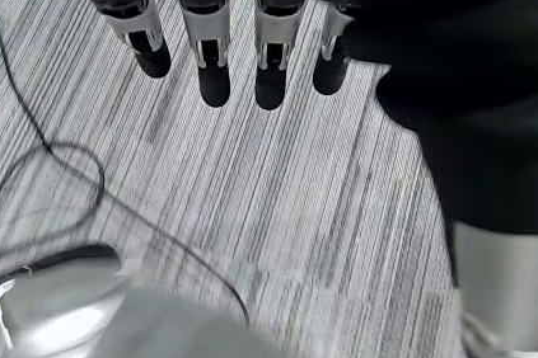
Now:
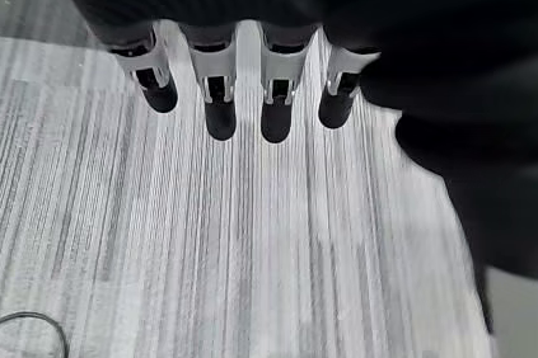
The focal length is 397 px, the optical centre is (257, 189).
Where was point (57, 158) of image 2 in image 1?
hidden
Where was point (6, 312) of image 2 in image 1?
[60, 143]
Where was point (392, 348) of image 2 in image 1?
[399, 282]
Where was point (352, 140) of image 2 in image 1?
hidden
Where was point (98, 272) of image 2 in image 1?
[145, 132]
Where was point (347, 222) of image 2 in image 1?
[392, 156]
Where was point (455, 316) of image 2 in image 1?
hidden
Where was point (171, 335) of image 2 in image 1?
[197, 206]
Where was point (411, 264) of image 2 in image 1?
hidden
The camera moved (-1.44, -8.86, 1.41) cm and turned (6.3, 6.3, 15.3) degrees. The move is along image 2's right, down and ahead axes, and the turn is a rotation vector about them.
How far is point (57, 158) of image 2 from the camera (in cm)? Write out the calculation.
Match in image 1: hidden, so can't triangulate
Estimated depth ≈ 65.9 cm
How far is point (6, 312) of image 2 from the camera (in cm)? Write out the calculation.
Match in image 1: (60, 143)
Lens distortion: small
Corrected for the turn = (60, 143) rotated by (-6.3, -6.3, -15.3) degrees = (3, 248)
Shift in y = 248 - 312 = -64 px
Pixels from centre = 248 - 189 = 59 px
Depth = (focal length · move down - pixels from centre · move ahead) / shift = (397 · (-8.86) - 59 · 1.41) / (-64) = (-3517.42 - 83.19) / (-64) = -3600.61 / (-64) = 56.3 cm
